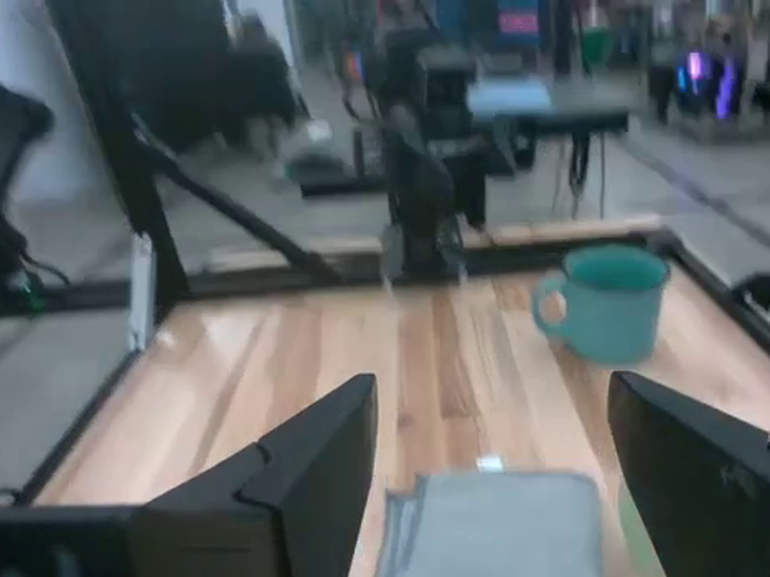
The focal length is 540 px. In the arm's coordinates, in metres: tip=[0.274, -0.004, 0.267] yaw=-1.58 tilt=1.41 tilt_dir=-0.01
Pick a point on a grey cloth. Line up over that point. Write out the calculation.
Grey cloth: at (490, 530)
Where the gripper would land: below the image
Offset right in the image ~ 0.018 m
Offset up in the image ~ 0.175 m
Image right, in the arm's axes = (cos(yaw), sin(yaw)) = (cos(-1.58), sin(-1.58)) = (-0.009, -1.000)
Image up, in the arm's axes = (-sin(yaw), cos(yaw)) = (1.000, -0.009)
Move = offset right * image right + offset up * image up = 0.018 * (-0.009, -1.000) + 0.175 * (1.000, -0.009) = (0.175, -0.020) m
Goal = tip + move = (0.274, -0.004) + (0.175, -0.020) = (0.449, -0.024) m
Distance to move = sqrt(0.175**2 + (-0.020)**2) = 0.176 m
Lined up to begin with (within 0.02 m)? 0.176 >= 0.02, so no
